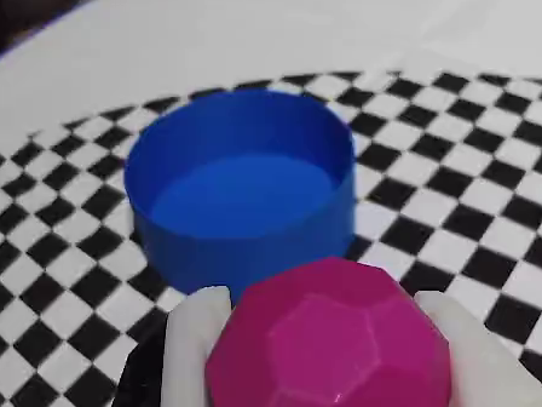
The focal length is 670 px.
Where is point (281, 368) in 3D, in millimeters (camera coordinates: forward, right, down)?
(80, 1, 20)

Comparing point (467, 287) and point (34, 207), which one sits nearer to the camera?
point (467, 287)

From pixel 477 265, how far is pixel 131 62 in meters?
0.288

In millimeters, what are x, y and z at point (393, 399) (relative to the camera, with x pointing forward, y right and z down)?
(79, 15, 24)

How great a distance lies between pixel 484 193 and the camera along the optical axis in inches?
12.03

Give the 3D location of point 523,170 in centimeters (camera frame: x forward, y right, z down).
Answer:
(31.4, 12.5, -1.7)

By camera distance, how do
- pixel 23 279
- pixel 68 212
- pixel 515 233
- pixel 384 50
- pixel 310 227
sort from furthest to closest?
pixel 384 50
pixel 68 212
pixel 23 279
pixel 515 233
pixel 310 227

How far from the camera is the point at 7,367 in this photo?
0.266 m

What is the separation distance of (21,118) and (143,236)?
0.631ft

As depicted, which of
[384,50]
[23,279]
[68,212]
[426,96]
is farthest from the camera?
[384,50]

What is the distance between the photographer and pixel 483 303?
0.847 ft

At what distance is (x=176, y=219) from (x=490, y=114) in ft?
0.590

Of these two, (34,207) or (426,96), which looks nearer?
(34,207)

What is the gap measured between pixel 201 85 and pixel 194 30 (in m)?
0.080

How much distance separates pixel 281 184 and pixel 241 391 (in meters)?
0.251

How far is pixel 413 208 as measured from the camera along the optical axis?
0.305 m

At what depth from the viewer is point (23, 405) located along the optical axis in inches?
9.84

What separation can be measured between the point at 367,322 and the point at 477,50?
1.188ft

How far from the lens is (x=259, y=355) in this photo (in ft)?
0.273

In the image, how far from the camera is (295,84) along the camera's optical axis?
0.397 meters

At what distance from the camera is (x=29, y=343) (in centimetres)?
27.5

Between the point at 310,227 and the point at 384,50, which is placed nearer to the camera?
the point at 310,227

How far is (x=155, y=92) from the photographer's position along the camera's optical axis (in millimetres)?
414
